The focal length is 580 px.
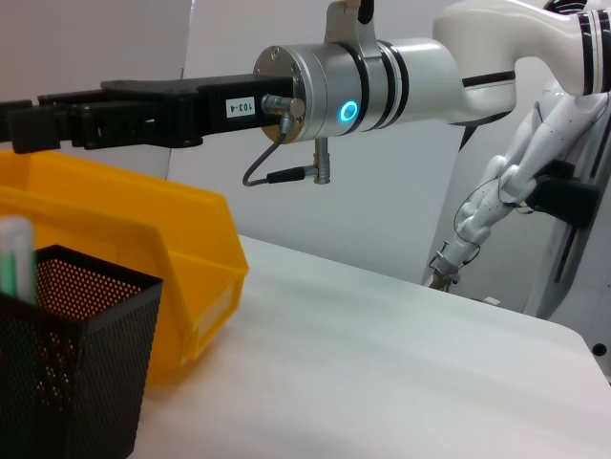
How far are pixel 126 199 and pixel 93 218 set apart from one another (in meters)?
0.13

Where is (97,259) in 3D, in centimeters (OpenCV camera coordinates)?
(-11.2, 1.5, 32.7)

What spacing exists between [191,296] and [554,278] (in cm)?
169.8

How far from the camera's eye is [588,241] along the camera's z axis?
1.86m

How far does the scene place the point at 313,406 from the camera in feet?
1.42

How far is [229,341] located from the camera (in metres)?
0.51

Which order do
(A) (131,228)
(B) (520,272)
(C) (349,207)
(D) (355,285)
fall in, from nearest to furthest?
(A) (131,228), (D) (355,285), (C) (349,207), (B) (520,272)

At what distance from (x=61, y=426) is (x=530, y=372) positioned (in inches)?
18.10

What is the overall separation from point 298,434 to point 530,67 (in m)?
2.34

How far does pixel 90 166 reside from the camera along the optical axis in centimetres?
51.1

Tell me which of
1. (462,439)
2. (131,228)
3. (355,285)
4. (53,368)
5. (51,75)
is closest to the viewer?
(53,368)

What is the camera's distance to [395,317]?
64.2 centimetres

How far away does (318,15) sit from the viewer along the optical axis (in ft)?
2.56

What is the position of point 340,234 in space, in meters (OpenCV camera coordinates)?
(0.060, 0.004, 0.845)

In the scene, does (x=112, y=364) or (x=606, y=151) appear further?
(x=606, y=151)

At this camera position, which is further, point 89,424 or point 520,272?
point 520,272

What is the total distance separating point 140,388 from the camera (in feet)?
1.08

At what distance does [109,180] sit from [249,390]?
0.720 ft

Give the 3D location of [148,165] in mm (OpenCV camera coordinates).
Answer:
(-212, -93, 820)

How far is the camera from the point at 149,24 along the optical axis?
0.73 metres

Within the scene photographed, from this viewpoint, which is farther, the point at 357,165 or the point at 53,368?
the point at 357,165

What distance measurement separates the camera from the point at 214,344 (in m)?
0.49

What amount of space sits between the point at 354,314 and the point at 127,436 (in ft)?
1.11
